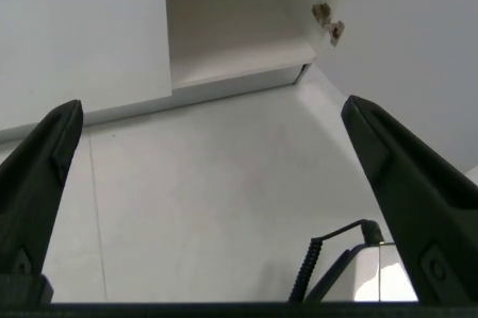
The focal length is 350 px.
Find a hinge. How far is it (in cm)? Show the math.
Location: (334, 29)
Opposite edges: (319, 4), (340, 38)
Apparent span = √((340 - 319)² + (38 - 4)²) = 40 px
Real span ≈ 9.3 cm
Distance = focal length · real span / apparent span = 350 · 9.3 / 40 = 81.4 cm
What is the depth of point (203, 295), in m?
0.644
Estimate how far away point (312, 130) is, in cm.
87.0
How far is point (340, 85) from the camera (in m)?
0.798
